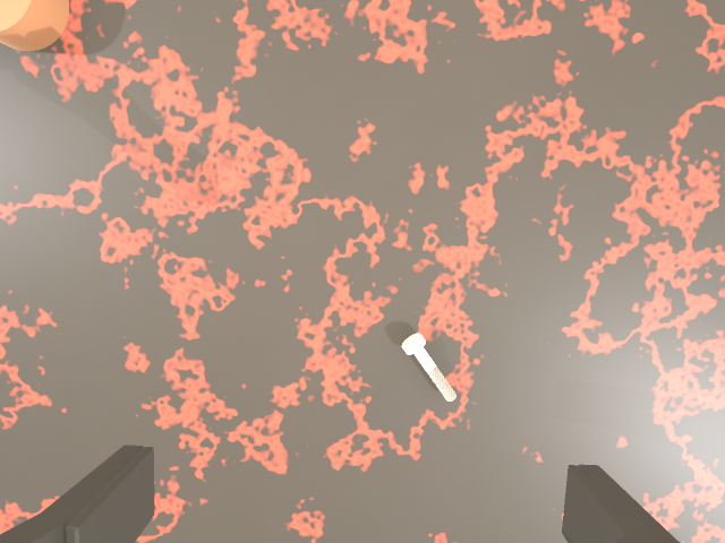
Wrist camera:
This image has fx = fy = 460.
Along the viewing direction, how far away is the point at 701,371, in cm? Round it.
Its depth is about 23 cm.
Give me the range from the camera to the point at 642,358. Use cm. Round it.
I'd estimate 23 cm.
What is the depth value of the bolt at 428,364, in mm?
Estimated at 222 mm.
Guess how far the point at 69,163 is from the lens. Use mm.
It's 215 mm away.
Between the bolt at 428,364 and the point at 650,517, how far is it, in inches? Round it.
Roughly 5 in in a straight line.
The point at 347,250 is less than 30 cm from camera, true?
Yes
